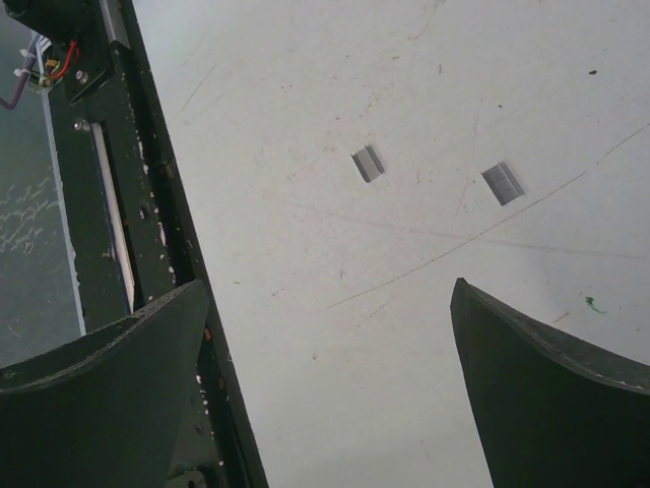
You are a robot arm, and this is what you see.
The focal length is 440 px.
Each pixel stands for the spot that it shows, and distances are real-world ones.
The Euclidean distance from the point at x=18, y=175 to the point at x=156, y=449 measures 551 millimetres.
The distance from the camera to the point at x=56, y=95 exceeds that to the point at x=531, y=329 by 418 millimetres.
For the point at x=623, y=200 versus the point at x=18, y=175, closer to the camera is the point at x=623, y=200.
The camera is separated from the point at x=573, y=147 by 265 millimetres.
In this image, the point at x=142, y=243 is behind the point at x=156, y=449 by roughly 310 millimetres.
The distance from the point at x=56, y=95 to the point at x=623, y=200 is 581 millimetres.
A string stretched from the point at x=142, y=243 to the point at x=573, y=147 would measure 365 millimetres.
